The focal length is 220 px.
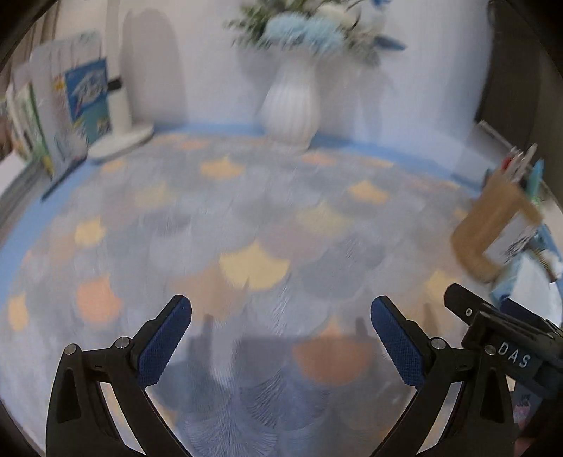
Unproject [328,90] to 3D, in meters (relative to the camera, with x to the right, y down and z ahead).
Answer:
(0.092, -0.271, 0.338)

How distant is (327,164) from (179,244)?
8.95 inches

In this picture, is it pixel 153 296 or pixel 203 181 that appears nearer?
pixel 153 296

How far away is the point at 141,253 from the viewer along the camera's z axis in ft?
0.539

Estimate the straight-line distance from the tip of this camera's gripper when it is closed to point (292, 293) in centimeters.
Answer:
3.3

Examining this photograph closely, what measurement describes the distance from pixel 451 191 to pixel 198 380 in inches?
18.97

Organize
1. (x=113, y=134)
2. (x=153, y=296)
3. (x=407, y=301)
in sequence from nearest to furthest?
(x=153, y=296)
(x=407, y=301)
(x=113, y=134)

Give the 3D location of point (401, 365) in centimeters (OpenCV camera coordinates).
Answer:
(4.9, 5.3, 6.6)

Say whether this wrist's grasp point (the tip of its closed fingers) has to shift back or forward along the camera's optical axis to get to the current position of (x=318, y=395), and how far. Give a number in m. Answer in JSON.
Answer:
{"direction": "back", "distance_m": 0.020}

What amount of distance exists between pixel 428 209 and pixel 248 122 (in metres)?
0.367

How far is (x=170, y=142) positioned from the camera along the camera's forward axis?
318 mm

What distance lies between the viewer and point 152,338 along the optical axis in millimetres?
66

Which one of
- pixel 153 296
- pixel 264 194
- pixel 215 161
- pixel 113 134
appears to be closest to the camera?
pixel 153 296

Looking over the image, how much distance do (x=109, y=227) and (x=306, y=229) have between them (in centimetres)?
20.7

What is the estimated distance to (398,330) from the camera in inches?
2.93

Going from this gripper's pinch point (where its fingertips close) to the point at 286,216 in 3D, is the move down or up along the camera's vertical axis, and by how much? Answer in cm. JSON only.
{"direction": "up", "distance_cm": 5.2}

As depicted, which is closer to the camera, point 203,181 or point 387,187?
point 203,181

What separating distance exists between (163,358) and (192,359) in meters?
0.056

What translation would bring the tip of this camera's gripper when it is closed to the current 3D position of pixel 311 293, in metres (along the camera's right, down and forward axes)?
(0.025, 0.011, 0.032)

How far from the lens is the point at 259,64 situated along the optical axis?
1.012ft

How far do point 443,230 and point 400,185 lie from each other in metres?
0.097

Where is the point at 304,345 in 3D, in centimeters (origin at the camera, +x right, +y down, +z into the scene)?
(1.7, 7.6, 13.4)

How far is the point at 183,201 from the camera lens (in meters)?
0.215

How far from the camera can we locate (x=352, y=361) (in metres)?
0.127

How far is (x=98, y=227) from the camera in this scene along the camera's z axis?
0.176 metres

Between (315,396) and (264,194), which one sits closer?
(315,396)

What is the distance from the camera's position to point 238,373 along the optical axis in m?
0.116
